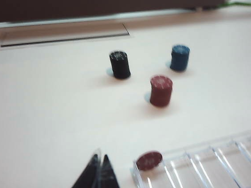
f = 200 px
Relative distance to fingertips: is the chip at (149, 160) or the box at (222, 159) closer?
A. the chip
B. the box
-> A
